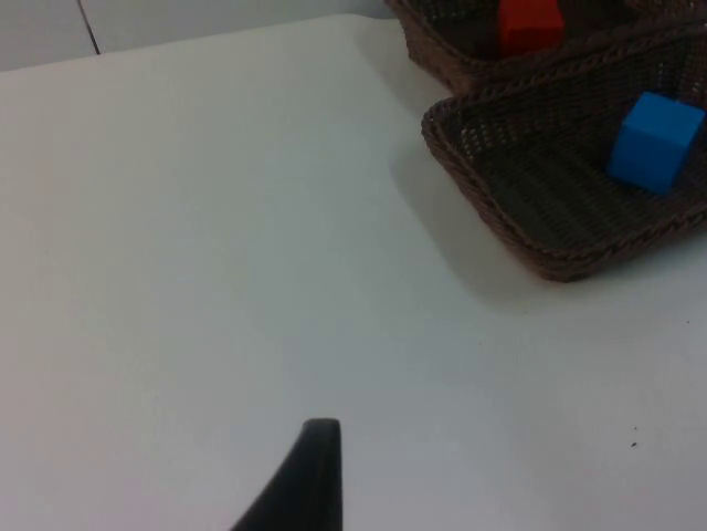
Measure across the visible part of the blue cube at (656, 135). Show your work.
Physical size ≈ 6.8 cm
Endpoints: (637, 185), (671, 100)
Size in the image = √((671 − 637)² + (185 − 100)²) = 92 px
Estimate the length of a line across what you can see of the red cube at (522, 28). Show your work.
Physical size ≈ 5.5 cm
Endpoints: (499, 28), (563, 28)
Size in the image = 563 − 499 = 64 px
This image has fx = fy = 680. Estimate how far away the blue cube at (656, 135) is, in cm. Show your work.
Distance = focal length × physical size / size in the image = 680 × 6.8 / 92 = 50.3 cm
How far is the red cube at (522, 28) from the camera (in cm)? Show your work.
Distance = focal length × physical size / size in the image = 680 × 5.5 / 64 = 58.4 cm
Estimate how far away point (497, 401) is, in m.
0.441
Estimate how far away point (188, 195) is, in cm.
57.8
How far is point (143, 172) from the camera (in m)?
0.599
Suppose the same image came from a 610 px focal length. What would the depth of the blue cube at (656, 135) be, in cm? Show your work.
Distance = focal length × physical size / size in the image = 610 × 6.8 / 92 = 45.1 cm
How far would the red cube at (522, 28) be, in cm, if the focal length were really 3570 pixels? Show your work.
Distance = focal length × physical size / size in the image = 3570 × 5.5 / 64 = 306.8 cm
